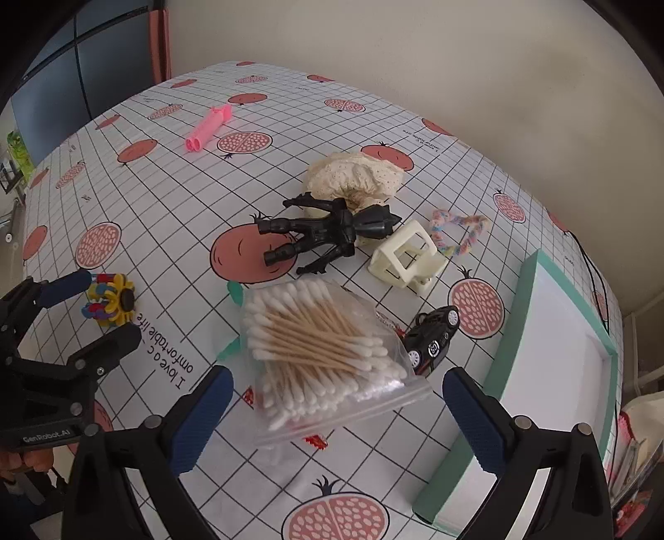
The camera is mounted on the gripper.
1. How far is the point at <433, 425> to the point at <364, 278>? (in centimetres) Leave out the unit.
12.4
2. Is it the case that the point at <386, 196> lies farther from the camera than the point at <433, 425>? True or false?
true
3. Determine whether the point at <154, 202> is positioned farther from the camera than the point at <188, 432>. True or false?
true
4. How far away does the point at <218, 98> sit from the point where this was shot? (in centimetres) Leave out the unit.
33.5
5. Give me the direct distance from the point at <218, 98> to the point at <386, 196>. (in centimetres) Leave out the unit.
40.2
